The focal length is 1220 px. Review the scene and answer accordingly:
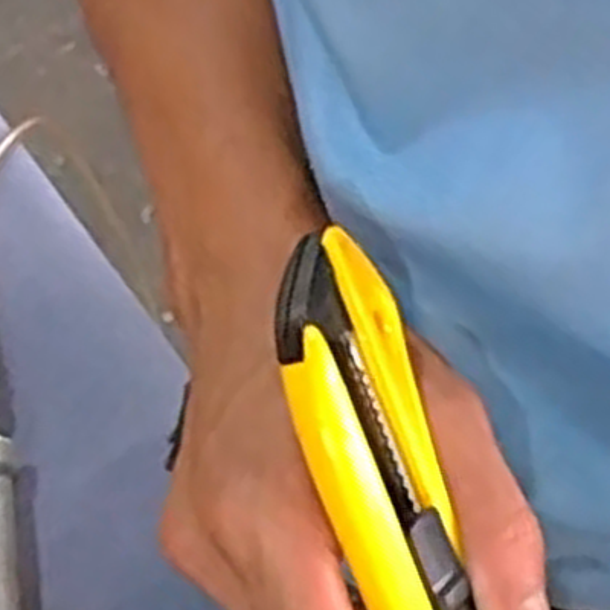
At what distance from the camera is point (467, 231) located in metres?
0.296

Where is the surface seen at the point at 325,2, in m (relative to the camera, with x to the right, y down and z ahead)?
(0.005, -0.069, 0.278)

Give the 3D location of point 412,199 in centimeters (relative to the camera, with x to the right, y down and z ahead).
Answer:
(2.6, -2.6, 29.9)

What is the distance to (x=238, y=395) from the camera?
0.289 m

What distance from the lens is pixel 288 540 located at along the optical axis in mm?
265

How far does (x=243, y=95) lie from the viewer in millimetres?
336

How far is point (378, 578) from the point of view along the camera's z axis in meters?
0.265

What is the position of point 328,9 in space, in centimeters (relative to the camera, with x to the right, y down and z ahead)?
(0.5, -6.7, 27.9)

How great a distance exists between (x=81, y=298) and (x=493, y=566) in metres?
0.408

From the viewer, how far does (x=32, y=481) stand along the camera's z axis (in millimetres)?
566

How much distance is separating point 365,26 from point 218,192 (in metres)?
0.073

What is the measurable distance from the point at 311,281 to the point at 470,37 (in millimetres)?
63

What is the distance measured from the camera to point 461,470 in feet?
0.929

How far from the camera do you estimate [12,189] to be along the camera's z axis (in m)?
0.665

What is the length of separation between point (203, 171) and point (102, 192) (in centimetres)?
126.4

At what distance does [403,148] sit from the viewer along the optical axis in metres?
0.305
